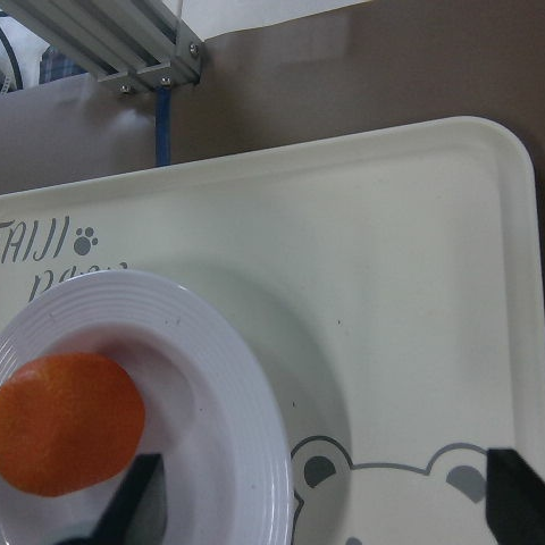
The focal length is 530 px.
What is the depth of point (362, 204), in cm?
28.0
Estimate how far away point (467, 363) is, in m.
0.25
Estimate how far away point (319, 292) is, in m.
0.28
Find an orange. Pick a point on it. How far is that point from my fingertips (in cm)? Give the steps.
Where the fingertips would meet: pixel (321, 462), depth ≈ 16.0 cm
Orange: pixel (65, 420), depth ≈ 24.8 cm
Forward = object depth - fingertip depth = 24.8 - 16.0 = 8.8 cm
Right of the fingertips ≈ -11.4 cm
Down from the fingertips ≈ 1.2 cm
Distance = √(forward² + right² + down²) = √(8.8² + (-11.4)² + 1.2²) = 14.5 cm
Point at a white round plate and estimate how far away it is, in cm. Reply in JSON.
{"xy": [216, 430], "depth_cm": 28.4}
